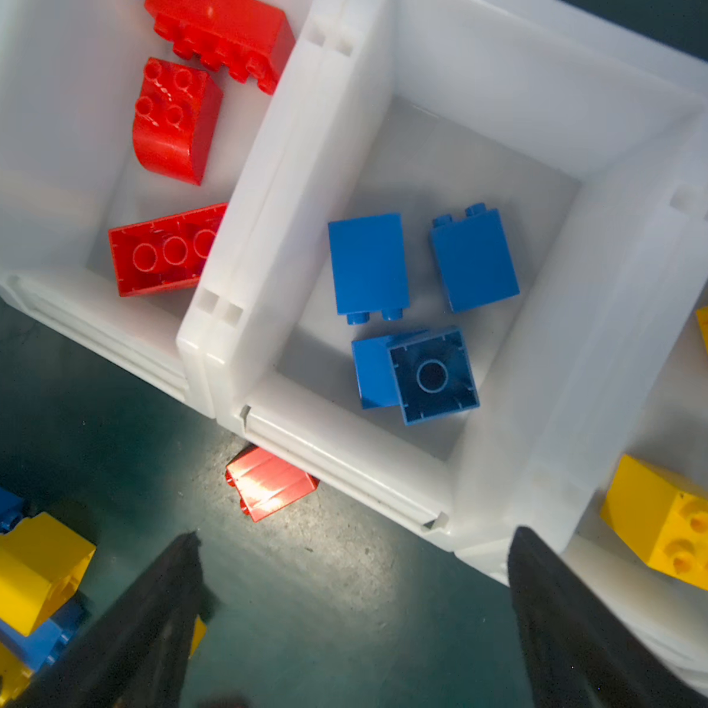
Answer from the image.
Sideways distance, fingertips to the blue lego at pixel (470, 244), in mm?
right: 60 mm
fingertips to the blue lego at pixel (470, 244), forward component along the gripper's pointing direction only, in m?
0.116 m
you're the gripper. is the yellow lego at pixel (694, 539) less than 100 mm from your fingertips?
nope
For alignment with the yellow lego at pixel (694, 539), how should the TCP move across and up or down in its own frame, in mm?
right: 140 mm and down: 52 mm
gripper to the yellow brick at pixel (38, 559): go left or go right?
left
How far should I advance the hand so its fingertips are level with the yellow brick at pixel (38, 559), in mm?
76 mm
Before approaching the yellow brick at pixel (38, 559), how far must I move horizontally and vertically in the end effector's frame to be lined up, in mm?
left: 159 mm and down: 106 mm
